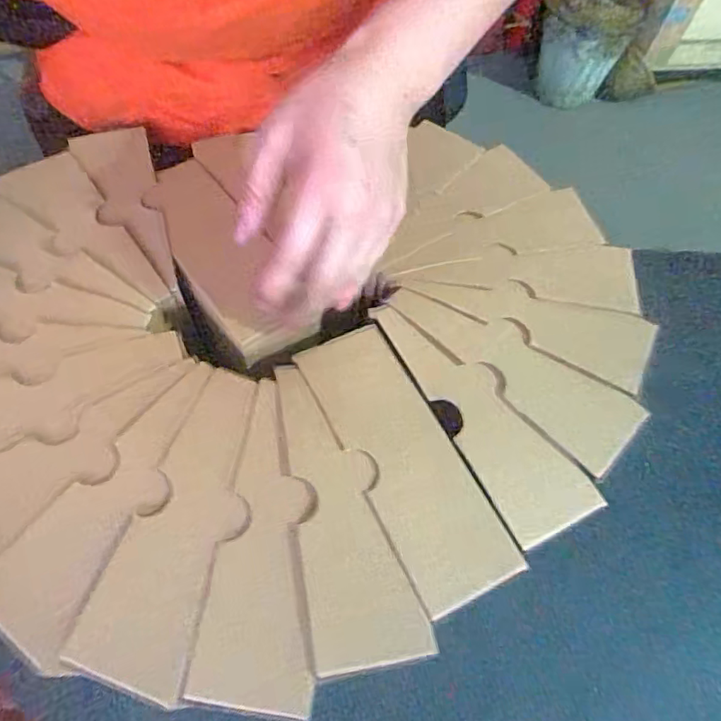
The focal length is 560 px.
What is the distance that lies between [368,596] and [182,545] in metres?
0.094

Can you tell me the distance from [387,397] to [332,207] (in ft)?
0.373

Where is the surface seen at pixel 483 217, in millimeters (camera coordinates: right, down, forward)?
(87, -102, 402)

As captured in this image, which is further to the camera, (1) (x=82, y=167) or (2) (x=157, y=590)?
(1) (x=82, y=167)

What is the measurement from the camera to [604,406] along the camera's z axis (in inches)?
13.21

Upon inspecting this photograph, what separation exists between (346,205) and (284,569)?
0.181 meters

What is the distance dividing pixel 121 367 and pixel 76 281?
2.89 inches

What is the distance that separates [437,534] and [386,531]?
0.027 metres

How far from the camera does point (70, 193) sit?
382 mm

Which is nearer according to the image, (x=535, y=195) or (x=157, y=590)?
(x=157, y=590)

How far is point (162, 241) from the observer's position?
36.8 cm

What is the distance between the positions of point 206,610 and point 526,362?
0.735ft

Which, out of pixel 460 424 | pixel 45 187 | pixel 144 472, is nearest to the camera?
pixel 144 472

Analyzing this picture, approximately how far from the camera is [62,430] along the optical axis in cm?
29.8

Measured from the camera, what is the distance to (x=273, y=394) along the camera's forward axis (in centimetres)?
32.0

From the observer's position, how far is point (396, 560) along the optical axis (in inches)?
11.05

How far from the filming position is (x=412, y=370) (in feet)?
1.107

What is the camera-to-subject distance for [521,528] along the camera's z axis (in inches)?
11.64

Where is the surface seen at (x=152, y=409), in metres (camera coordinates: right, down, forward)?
(-0.115, 0.027, 0.308)

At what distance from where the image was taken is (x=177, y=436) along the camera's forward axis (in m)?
0.300

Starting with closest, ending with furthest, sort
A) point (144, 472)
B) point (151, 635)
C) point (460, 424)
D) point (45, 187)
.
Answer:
1. point (151, 635)
2. point (144, 472)
3. point (460, 424)
4. point (45, 187)

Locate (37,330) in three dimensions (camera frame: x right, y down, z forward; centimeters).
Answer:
(-19.2, -1.8, 32.8)

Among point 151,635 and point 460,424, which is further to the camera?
point 460,424
